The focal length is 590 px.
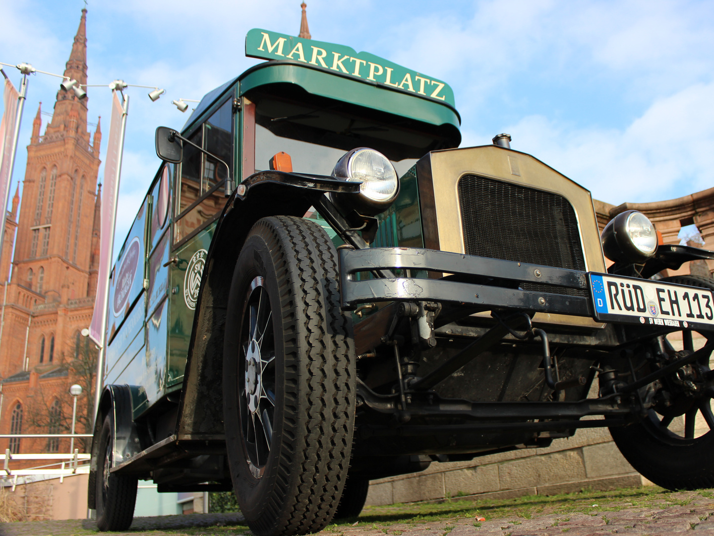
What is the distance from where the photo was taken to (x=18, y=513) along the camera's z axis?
11337 millimetres

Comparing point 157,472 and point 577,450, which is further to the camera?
point 577,450

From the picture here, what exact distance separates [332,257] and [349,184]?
321 mm

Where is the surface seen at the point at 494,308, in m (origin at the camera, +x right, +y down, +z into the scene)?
(0.51, 0.15, 2.20)

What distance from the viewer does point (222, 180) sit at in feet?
11.8

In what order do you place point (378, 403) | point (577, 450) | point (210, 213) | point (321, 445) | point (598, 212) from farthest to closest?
point (598, 212), point (577, 450), point (210, 213), point (378, 403), point (321, 445)

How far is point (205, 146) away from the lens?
12.9ft

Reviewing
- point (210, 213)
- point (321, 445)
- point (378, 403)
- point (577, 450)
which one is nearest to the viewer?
point (321, 445)

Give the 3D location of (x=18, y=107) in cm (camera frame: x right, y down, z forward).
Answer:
(-938, -443, 1655)

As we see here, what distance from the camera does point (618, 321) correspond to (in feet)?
7.70

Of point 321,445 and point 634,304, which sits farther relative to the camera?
point 634,304

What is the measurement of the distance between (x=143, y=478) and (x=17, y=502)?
31.1 feet

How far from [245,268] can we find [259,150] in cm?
118

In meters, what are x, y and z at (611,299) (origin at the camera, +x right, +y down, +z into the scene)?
(1.03, 0.12, 2.37)

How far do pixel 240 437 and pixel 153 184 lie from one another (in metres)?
2.85

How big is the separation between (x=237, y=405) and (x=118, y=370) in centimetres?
363

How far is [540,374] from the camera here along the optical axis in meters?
3.08

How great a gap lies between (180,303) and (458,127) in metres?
2.23

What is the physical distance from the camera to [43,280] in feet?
262

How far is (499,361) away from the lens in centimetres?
289

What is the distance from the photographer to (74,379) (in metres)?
46.6

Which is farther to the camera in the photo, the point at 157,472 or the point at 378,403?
the point at 157,472

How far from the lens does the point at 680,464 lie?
3256mm
